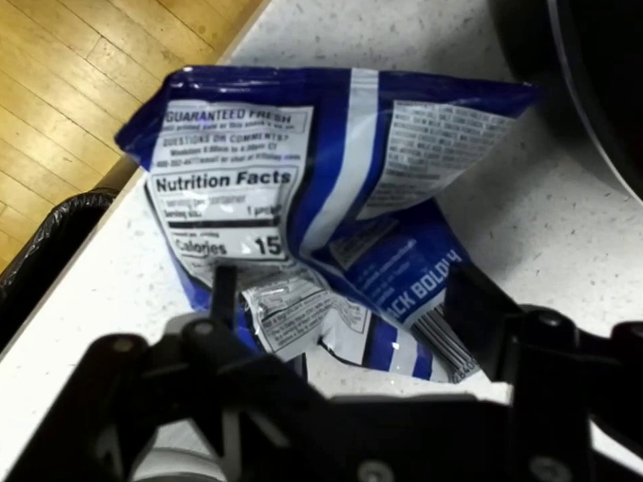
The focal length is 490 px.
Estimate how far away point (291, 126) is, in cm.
13.9
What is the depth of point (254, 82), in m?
0.15
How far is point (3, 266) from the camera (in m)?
1.09
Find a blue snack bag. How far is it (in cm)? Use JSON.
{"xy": [298, 159], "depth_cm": 13.2}
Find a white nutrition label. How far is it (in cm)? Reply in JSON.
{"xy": [230, 149], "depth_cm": 14.0}
